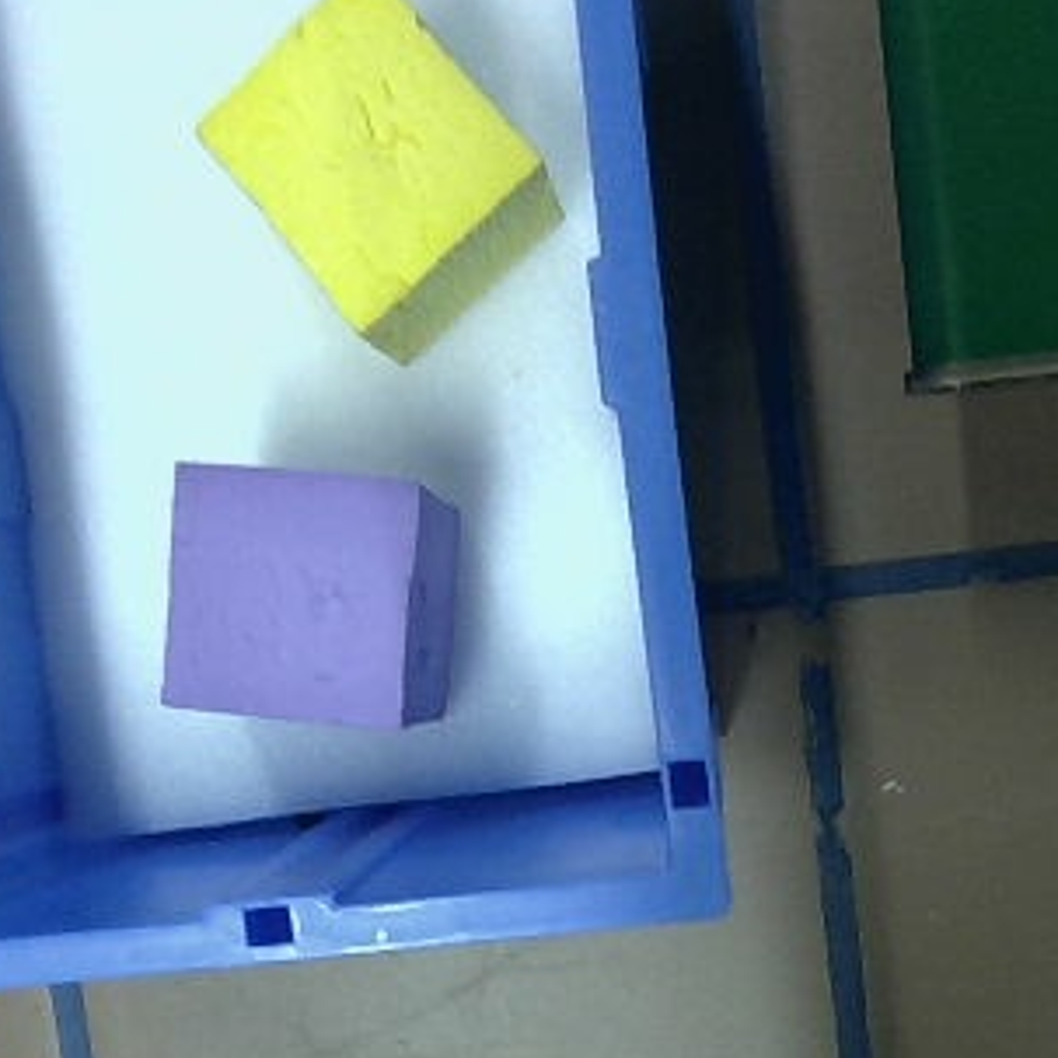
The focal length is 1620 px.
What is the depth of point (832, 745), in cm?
47.8
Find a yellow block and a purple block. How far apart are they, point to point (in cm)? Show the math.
Yellow block: at (382, 162), depth: about 37.9 cm
Purple block: at (309, 588), depth: about 39.1 cm
Offset in the image plane: about 10.1 cm
Depth offset = 39.1 - 37.9 = 1.2 cm
Straight-line distance = sqrt(offset in the image plane^2 + depth offset^2) = sqrt(10.1^2 + 1.2^2) = 10.2 cm
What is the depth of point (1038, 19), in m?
0.385
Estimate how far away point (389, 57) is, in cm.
37.5
